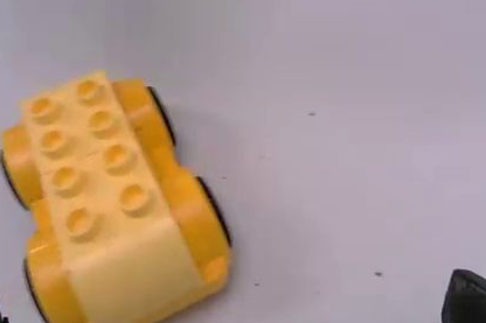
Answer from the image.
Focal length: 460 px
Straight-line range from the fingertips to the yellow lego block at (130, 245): 4.1 centimeters.
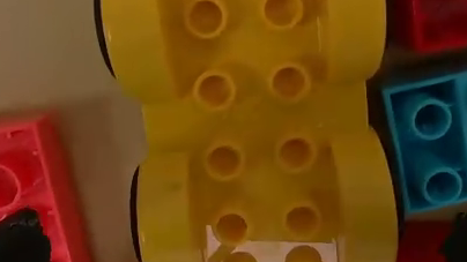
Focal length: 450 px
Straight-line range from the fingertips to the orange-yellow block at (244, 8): 4.8 centimeters.
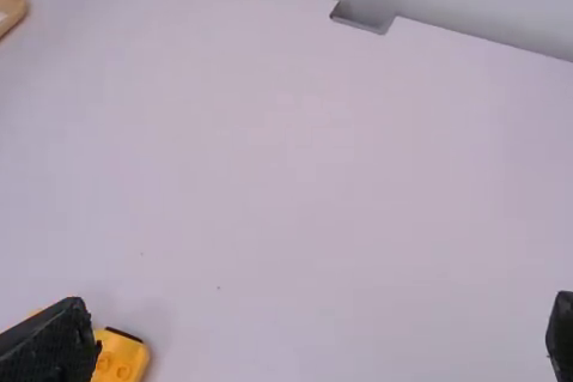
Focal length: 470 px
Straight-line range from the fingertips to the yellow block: 26.7 centimeters.
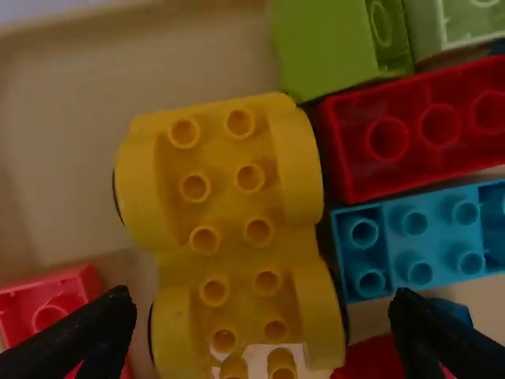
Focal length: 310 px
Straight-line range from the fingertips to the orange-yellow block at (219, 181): 4.0 centimeters.
